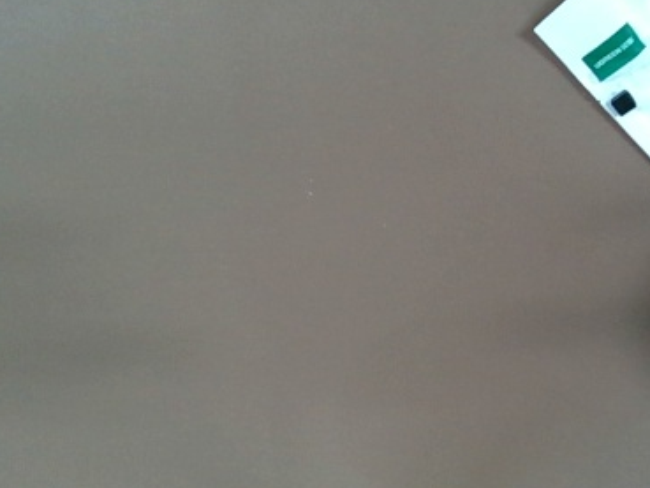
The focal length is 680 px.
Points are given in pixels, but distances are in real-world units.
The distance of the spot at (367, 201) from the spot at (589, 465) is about 12 inches.
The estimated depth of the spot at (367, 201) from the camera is 21 inches.
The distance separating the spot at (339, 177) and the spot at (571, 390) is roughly 11 inches.
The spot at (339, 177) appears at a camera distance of 21 inches.
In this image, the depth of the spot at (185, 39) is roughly 20 inches.
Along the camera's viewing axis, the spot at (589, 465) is 23 inches out.
